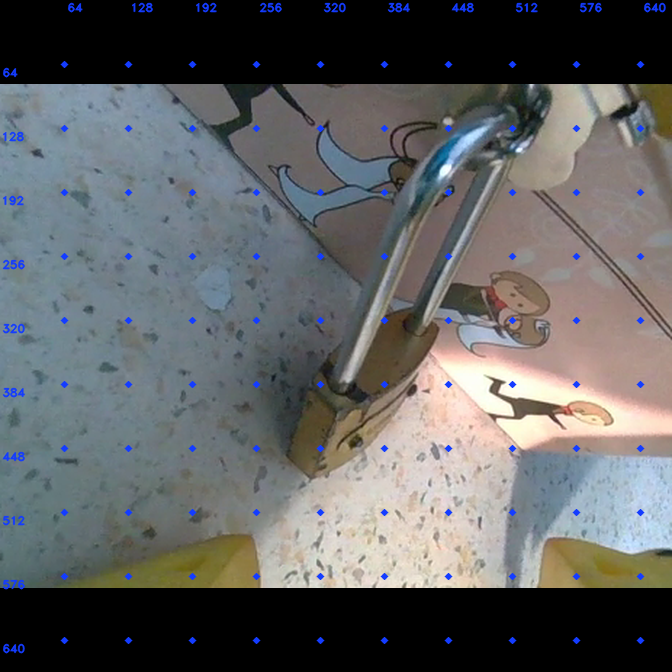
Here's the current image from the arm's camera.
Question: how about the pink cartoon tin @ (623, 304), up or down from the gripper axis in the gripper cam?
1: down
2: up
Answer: 2

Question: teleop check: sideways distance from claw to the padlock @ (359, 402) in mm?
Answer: left 7 mm

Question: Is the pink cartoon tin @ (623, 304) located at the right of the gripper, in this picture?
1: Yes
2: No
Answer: 1

